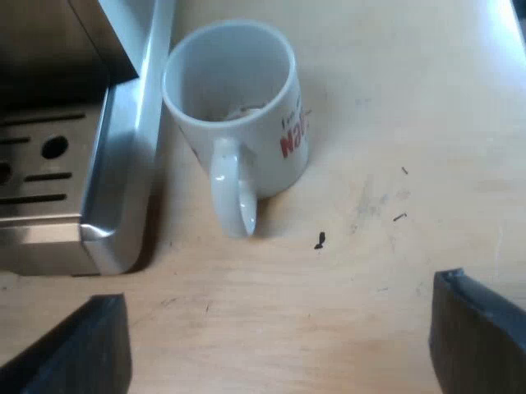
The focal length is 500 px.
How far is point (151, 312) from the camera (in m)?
0.335
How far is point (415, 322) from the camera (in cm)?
30.6
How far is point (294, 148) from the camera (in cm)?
33.4
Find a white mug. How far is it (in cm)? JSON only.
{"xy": [233, 94], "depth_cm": 35.8}
